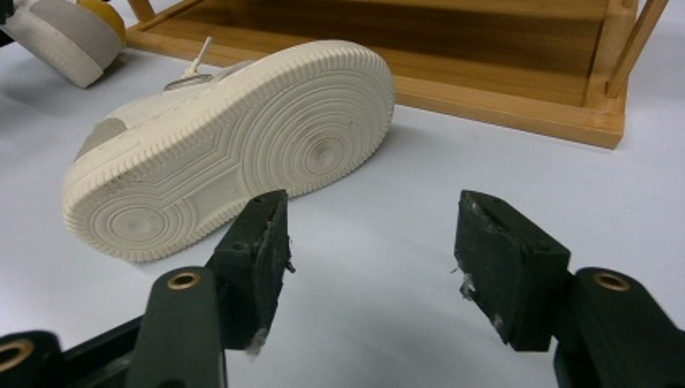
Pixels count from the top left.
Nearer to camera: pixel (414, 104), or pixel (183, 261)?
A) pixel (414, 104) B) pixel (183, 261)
B)
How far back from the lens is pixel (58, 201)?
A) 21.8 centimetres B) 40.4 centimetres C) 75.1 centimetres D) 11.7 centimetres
A)
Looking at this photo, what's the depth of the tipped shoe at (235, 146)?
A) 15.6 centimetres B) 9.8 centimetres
A)
